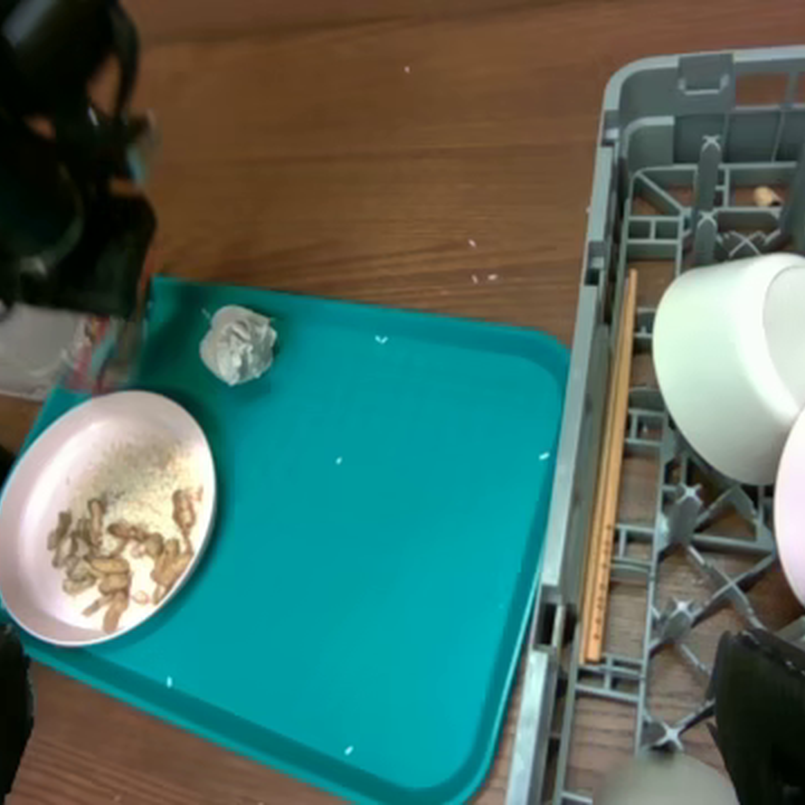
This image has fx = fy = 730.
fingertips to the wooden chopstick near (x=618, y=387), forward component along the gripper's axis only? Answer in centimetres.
Roughly 33.2 cm.

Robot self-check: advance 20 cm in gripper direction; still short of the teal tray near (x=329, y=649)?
Yes.

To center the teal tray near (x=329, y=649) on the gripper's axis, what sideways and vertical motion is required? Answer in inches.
1.1 in left and 10.0 in down.

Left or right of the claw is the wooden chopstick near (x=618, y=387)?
Right.

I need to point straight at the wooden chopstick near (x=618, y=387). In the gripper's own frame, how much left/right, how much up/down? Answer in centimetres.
14.7 cm right and 10.5 cm down.

